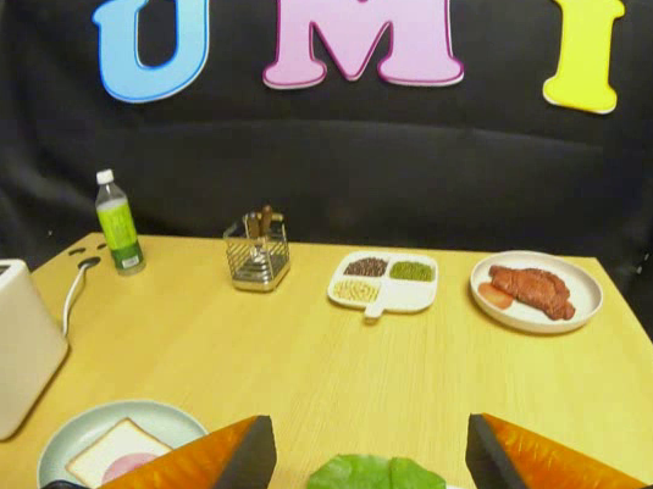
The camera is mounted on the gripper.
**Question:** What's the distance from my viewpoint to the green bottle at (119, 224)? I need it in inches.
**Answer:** 26.0 in

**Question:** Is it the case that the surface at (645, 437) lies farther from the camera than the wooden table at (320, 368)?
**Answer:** no

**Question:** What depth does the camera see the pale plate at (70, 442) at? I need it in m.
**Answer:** 0.298 m

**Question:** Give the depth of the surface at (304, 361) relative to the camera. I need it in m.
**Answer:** 0.453 m

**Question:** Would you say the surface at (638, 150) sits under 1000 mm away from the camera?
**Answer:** yes

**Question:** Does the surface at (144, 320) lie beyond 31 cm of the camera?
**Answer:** yes

